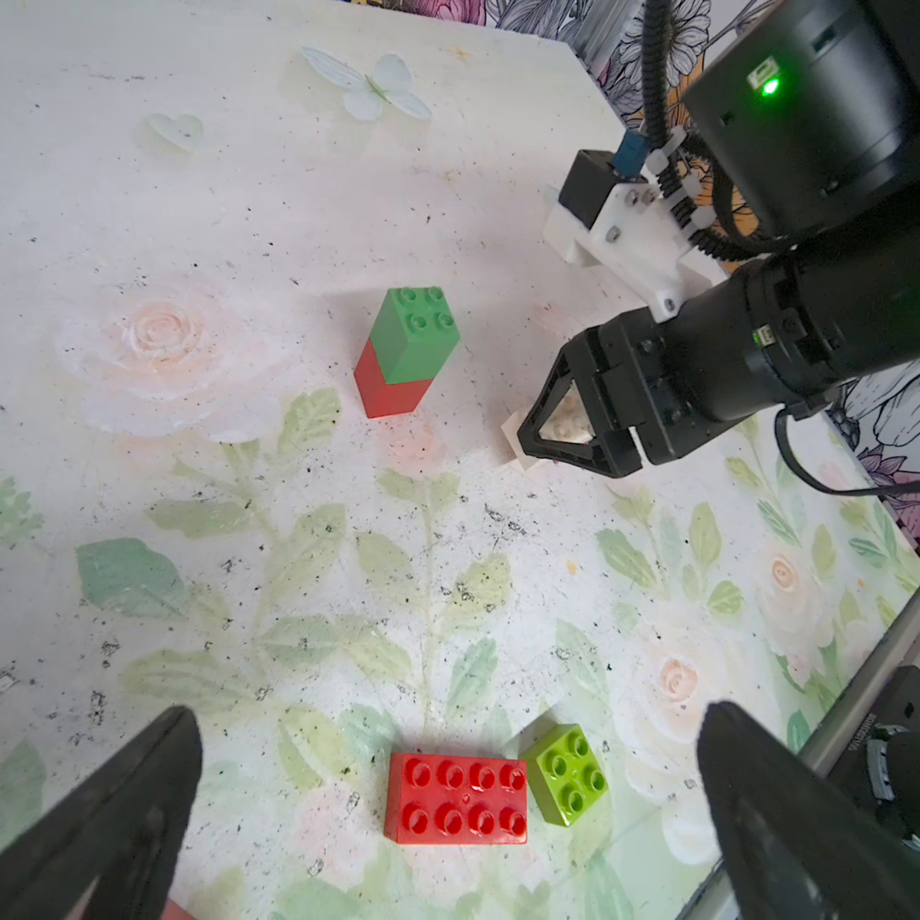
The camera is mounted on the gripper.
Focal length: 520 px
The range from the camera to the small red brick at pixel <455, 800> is 9.2 inches.
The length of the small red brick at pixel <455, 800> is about 2.6 inches.
